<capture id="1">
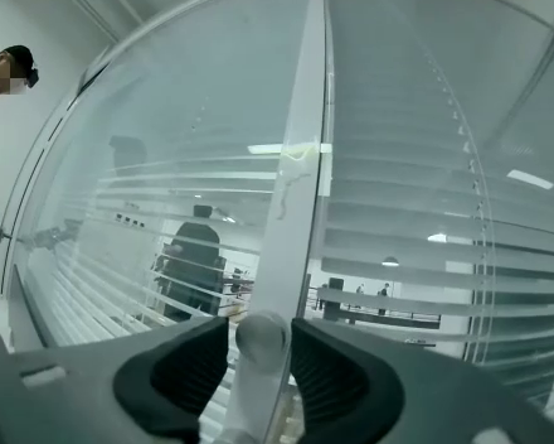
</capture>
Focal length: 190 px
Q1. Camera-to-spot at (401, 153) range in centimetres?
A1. 15.9 centimeters

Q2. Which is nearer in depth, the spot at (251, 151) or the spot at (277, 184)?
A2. the spot at (277, 184)

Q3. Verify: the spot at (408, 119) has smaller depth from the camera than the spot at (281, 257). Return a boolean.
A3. false

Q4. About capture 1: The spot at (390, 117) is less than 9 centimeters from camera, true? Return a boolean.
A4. false

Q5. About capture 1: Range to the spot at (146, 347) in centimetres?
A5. 5.7 centimeters

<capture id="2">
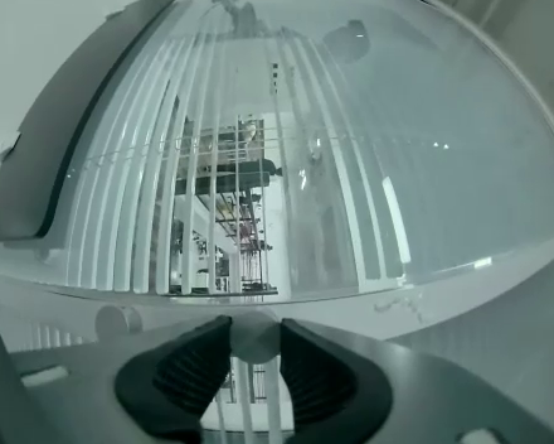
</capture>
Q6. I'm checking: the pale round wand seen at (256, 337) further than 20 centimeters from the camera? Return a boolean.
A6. false

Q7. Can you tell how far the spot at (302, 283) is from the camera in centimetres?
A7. 14.5 centimeters

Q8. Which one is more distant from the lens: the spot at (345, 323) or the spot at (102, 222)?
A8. the spot at (102, 222)

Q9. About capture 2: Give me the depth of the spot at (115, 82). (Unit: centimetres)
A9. 16.2 centimeters

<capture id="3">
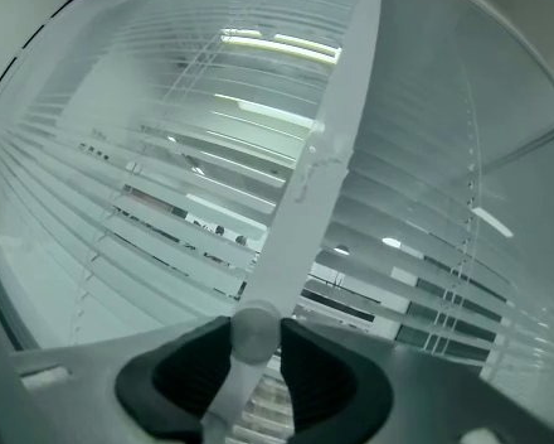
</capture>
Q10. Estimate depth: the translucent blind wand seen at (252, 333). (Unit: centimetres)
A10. 9.8 centimeters

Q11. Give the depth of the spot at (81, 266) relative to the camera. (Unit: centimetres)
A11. 13.9 centimeters

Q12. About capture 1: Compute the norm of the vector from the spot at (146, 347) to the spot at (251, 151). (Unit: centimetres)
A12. 20.4 centimeters

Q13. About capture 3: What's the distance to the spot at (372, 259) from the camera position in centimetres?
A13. 14.0 centimeters

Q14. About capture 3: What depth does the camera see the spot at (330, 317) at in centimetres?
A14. 13.2 centimeters

